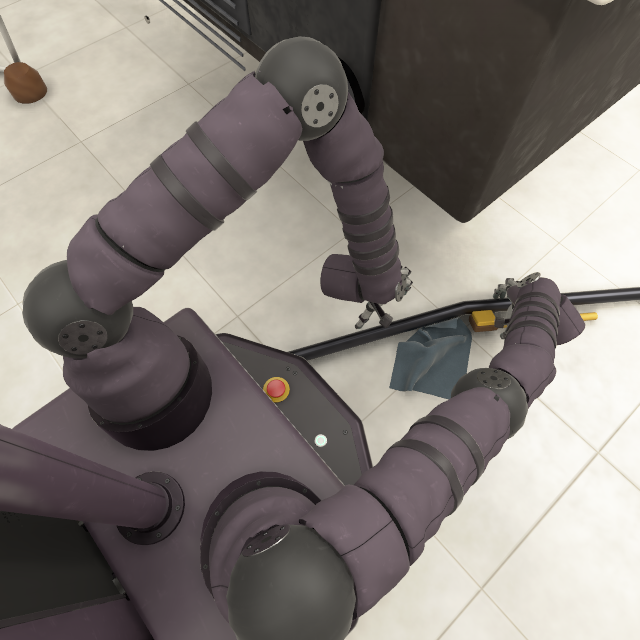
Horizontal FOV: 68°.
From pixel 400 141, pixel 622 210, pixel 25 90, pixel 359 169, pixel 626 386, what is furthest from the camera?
pixel 25 90

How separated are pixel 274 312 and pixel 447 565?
0.682 meters

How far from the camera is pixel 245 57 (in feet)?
5.357

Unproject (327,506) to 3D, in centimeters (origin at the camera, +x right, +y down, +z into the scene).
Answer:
(0.7, 18.0, 45.6)

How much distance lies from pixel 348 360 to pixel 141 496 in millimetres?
685

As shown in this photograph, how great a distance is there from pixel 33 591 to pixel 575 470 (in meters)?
1.023

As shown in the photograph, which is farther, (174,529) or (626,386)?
(626,386)

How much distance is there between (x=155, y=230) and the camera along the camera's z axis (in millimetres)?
487

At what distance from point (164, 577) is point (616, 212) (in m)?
1.429

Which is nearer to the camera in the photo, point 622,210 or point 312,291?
point 312,291

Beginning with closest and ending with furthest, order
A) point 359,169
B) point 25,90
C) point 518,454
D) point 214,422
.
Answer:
1. point 359,169
2. point 214,422
3. point 518,454
4. point 25,90

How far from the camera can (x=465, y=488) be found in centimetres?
52.1

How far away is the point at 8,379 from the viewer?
3.674ft

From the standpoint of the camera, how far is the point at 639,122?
1.501 m

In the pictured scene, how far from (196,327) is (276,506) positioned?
13.03 inches

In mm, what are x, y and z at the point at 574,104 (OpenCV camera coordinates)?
(413, -349, 765)

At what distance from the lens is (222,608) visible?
480 millimetres

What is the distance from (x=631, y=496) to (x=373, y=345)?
639 millimetres

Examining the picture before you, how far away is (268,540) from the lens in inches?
16.85

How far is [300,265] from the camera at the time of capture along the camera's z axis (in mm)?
1262

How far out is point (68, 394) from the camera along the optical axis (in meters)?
0.688

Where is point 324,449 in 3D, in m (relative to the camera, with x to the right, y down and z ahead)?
(0.008, 0.220, 0.801)

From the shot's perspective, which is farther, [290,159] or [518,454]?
[290,159]
